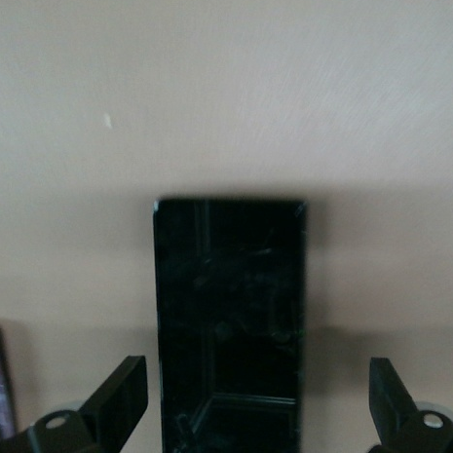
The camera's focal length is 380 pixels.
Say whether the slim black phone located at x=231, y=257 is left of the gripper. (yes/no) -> yes
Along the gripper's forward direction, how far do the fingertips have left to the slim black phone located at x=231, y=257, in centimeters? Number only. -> 0.7
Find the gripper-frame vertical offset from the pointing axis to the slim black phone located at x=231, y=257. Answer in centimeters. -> 4.7 up
